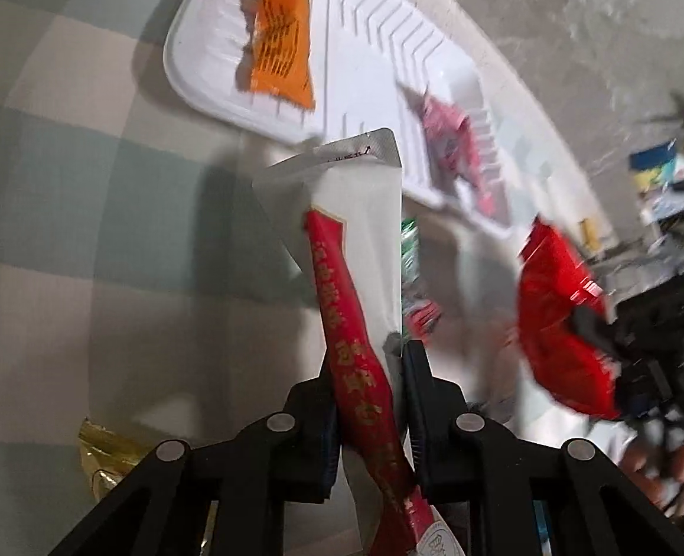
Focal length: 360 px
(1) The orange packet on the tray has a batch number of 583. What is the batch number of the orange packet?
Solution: 583
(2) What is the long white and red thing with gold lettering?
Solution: A long, slim packet or wrapper.
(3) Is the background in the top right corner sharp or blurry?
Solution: It's blurry.
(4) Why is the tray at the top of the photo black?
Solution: It isn't black; it's white.
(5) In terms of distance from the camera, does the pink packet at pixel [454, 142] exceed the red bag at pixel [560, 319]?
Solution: yes
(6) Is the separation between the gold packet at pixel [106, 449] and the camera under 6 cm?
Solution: no
